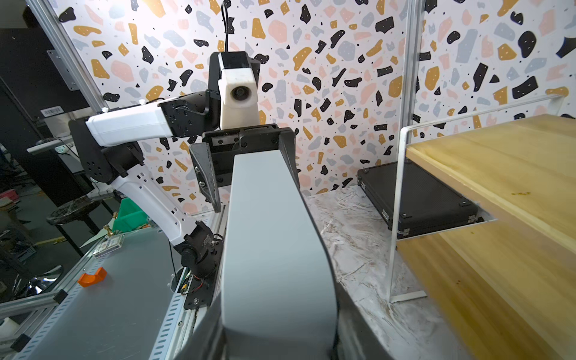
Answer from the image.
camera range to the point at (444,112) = 61 cm
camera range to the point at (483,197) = 18 cm
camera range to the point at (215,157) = 23 cm
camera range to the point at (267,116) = 75 cm
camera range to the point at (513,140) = 24 cm
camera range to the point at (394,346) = 37 cm
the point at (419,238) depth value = 36 cm
